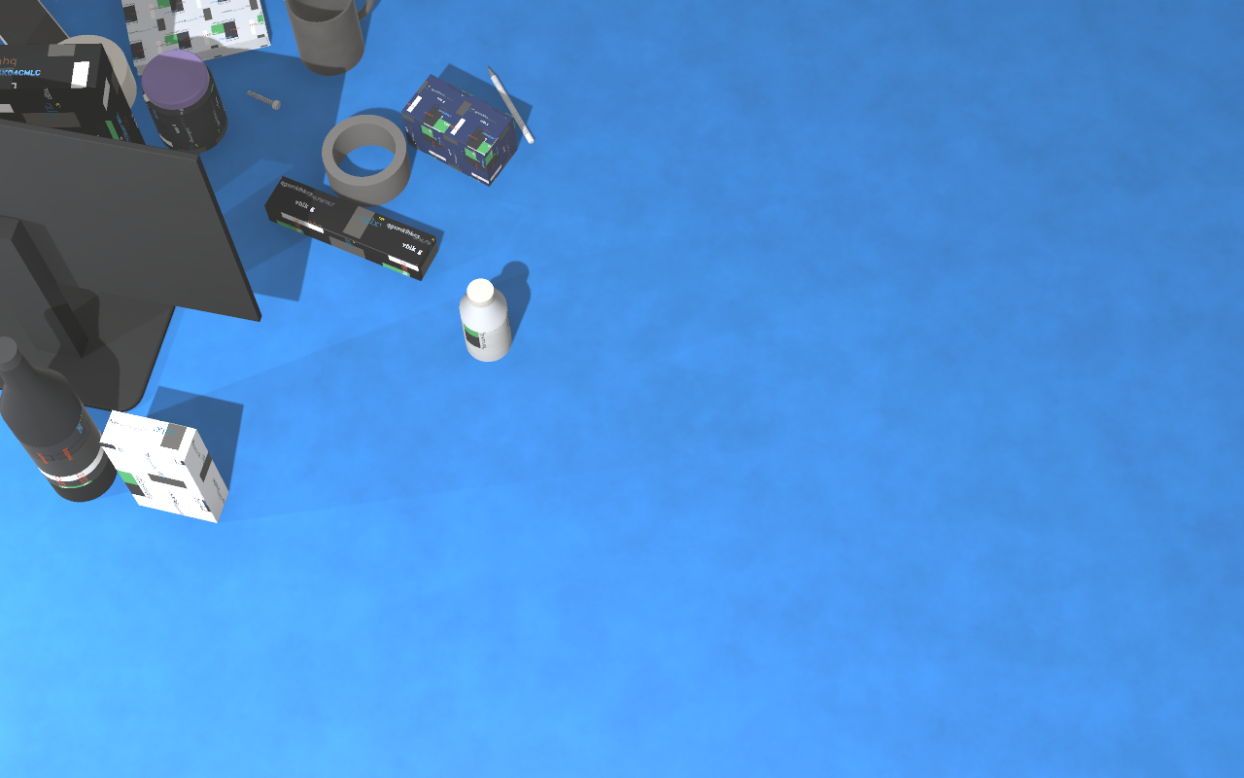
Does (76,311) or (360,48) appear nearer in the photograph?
(76,311)

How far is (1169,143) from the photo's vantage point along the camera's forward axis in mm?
2310

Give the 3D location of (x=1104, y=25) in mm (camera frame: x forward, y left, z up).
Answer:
(2388, -609, 458)

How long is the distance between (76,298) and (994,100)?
3.731 feet

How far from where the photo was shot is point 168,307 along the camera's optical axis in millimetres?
2217

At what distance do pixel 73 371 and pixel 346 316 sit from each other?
0.319 m

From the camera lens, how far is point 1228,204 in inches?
89.43

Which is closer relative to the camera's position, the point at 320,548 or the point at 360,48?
the point at 320,548

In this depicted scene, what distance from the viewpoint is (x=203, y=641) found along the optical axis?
6.722 feet

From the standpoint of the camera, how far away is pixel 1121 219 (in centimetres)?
226.5

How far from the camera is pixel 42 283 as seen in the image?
204.3 centimetres

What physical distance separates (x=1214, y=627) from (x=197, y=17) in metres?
1.424

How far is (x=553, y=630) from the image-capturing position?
2049 mm

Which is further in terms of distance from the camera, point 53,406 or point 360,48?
point 360,48

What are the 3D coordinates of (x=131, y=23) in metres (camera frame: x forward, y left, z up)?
(2.385, 0.618, 0.460)

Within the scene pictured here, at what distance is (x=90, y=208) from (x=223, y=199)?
0.396 meters

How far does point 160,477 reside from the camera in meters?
2.018
